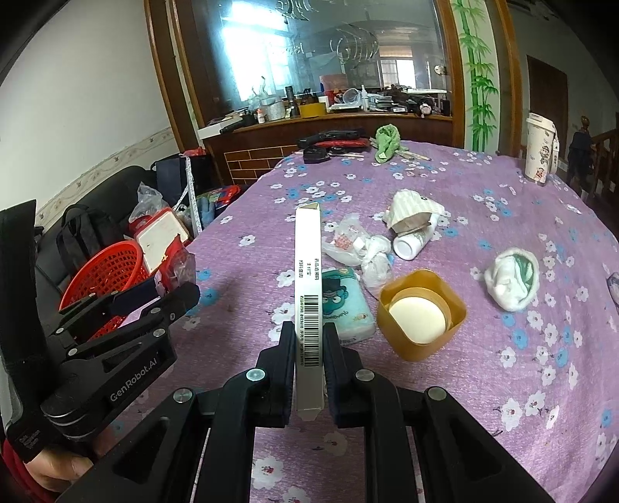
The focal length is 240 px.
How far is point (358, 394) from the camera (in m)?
0.072
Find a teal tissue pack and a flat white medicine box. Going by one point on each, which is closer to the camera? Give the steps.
Teal tissue pack: at (345, 305), depth ≈ 19.8 cm
Flat white medicine box: at (308, 279), depth ≈ 12.2 cm
Comparison: 12.2 < 19.8
Answer: flat white medicine box
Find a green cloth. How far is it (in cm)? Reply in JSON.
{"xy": [387, 142], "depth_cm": 52.2}
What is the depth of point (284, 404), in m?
0.069
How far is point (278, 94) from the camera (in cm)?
91.5
